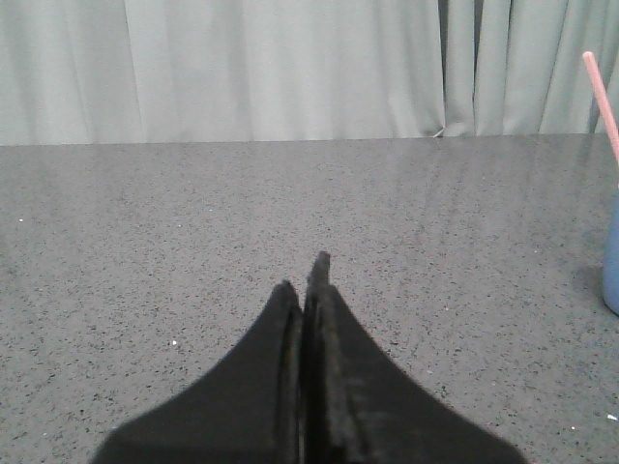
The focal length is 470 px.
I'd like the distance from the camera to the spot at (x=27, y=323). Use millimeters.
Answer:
Around 395 mm.
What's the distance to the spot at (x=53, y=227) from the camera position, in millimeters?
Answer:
Around 547 mm.
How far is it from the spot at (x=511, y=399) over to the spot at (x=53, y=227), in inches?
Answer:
They're about 19.5 in apart.
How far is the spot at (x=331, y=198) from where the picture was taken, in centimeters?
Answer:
About 61.7 cm.
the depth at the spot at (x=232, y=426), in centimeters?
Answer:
5.7 cm.
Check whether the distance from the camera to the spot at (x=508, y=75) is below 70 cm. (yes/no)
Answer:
No
